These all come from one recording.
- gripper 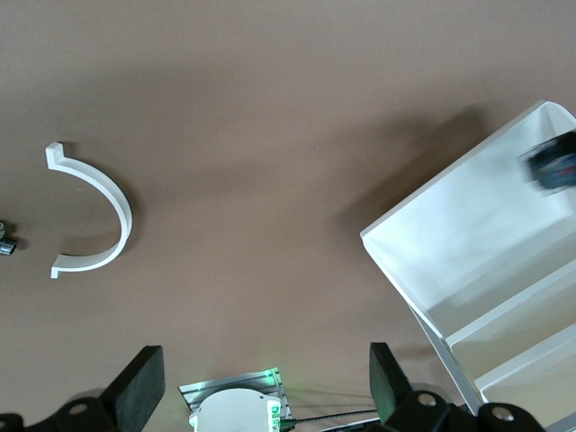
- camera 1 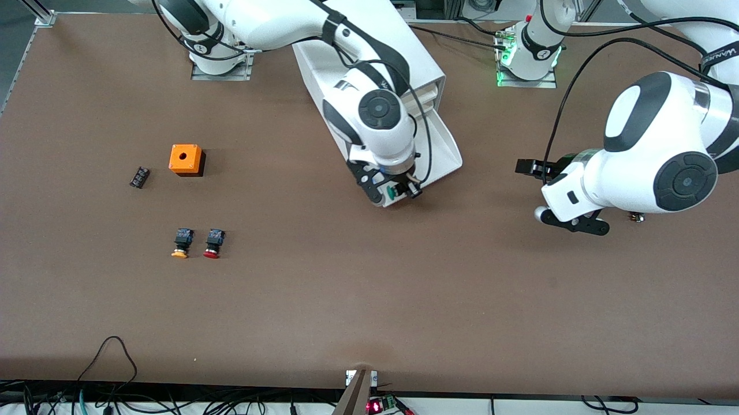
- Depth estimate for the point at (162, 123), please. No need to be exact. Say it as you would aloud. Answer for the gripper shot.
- sixteen inches
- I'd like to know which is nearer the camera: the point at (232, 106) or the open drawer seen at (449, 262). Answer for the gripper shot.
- the point at (232, 106)
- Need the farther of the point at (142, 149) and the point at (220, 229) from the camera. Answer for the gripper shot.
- the point at (220, 229)
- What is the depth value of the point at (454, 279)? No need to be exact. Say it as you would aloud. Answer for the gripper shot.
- nineteen inches
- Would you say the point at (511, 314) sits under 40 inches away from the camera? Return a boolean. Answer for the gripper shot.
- true
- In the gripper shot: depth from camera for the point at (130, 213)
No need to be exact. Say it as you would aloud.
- eighteen inches
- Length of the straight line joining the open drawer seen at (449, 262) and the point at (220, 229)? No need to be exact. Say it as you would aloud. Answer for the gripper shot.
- thirteen inches
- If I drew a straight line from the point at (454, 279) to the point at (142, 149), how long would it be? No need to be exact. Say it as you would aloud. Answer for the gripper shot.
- eighteen inches
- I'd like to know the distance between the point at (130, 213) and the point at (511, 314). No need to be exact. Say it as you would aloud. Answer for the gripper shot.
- twenty inches
